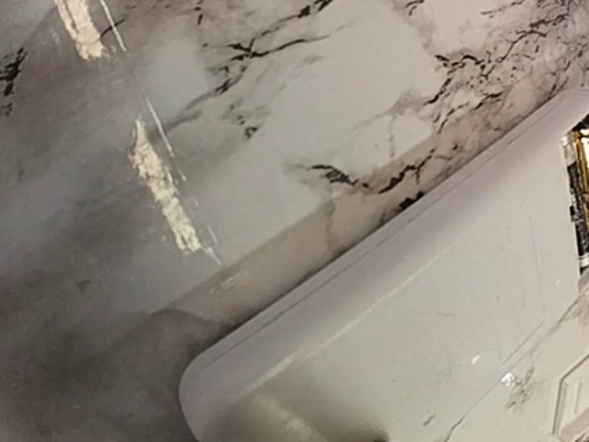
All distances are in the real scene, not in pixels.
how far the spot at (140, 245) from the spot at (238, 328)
2.5 cm.
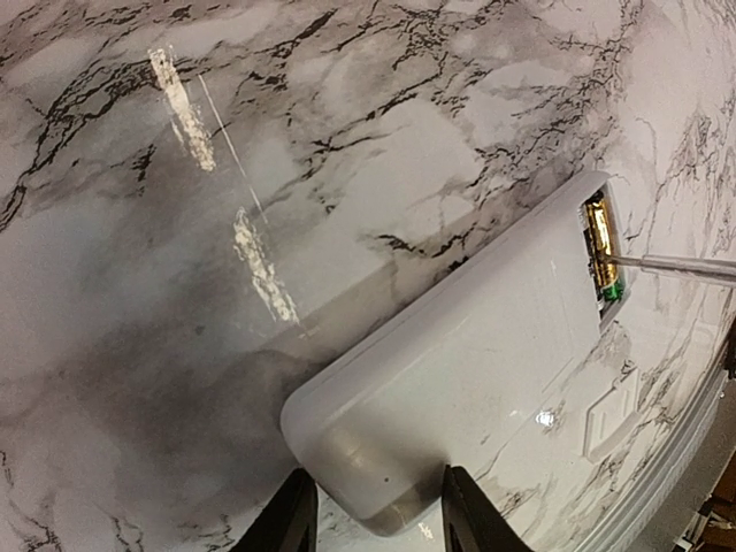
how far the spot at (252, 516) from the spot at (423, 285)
8.3 cm.
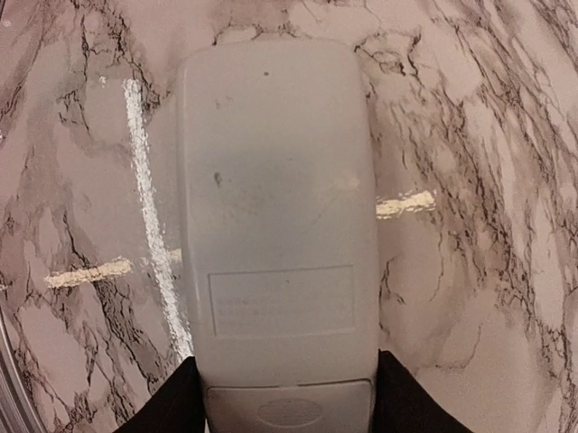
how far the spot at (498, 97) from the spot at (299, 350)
15.2 cm.
